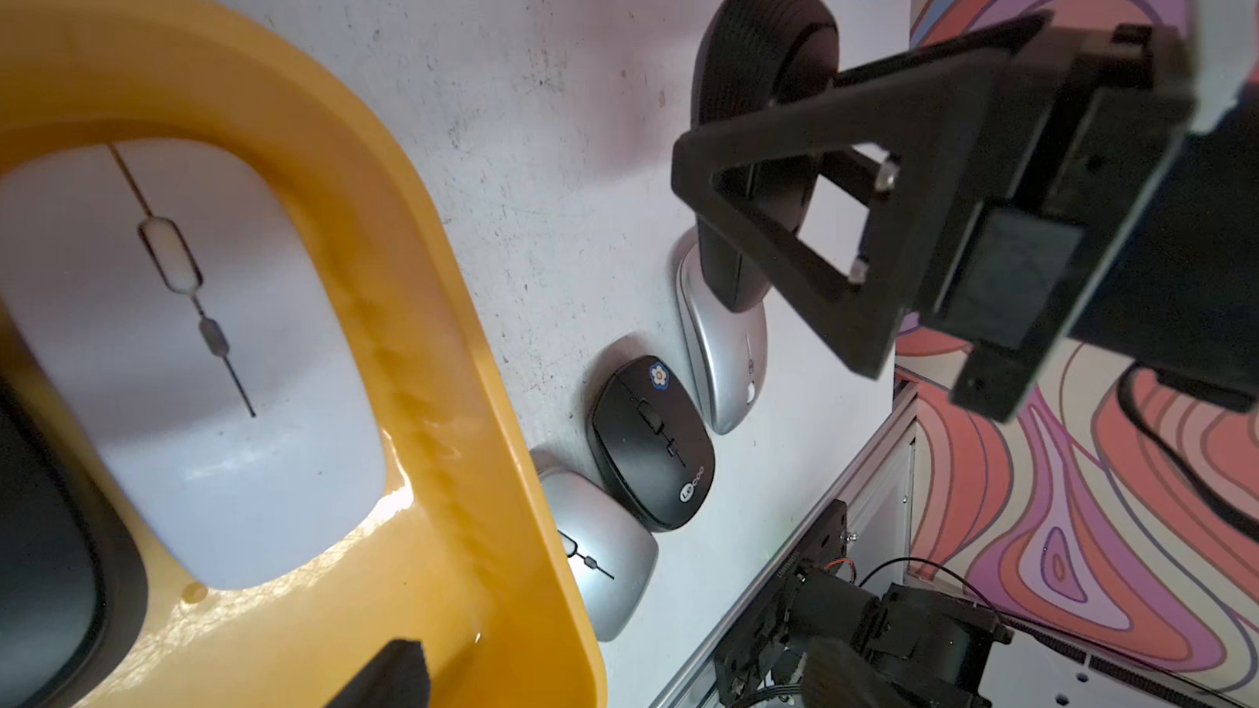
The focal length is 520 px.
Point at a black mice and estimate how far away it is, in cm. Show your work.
Position in the image: (646, 433)
Edge pixels: (615, 372), (688, 519)
Apparent size = sqrt((688 - 615)^2 + (519 - 372)^2) = 164 px
Real size: about 8.4 cm
Depth = focal length * real size / apparent size = 520 * 8.4 / 164 = 26.6 cm
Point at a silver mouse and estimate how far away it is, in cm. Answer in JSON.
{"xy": [724, 336], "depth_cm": 27.5}
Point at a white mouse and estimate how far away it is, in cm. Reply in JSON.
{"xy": [143, 249], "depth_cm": 11.2}
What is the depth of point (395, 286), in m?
0.138
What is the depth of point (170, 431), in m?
0.118
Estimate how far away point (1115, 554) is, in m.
0.521
